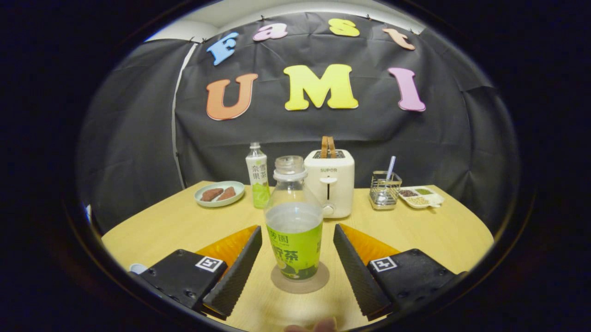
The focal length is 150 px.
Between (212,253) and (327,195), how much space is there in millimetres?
310

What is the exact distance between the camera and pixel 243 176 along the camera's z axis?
28.51 inches

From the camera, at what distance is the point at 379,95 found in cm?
54.5

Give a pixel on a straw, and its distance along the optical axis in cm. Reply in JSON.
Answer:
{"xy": [391, 167], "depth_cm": 42.9}

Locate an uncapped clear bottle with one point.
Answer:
(293, 221)

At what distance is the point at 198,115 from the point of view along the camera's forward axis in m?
0.666

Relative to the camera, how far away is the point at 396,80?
1.610 feet

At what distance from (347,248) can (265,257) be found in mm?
216

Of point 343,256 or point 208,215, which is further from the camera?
point 208,215

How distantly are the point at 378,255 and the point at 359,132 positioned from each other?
0.628m

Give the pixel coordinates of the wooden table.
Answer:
[434, 230]

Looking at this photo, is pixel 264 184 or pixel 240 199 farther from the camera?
pixel 240 199

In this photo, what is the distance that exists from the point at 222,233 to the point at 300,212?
291mm

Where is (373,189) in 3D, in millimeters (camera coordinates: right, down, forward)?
(237, 74, 434)

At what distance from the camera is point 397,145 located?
1.906 feet

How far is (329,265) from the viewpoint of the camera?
0.213 meters

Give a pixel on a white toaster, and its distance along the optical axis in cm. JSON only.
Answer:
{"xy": [330, 186], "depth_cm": 35.5}

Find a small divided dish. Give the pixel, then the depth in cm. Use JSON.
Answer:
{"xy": [421, 197], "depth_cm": 37.7}

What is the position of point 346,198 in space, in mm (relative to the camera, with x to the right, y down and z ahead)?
(119, 88, 362)

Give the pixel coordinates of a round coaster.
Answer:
[300, 287]

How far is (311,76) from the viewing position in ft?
1.955

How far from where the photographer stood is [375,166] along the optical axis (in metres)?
0.632
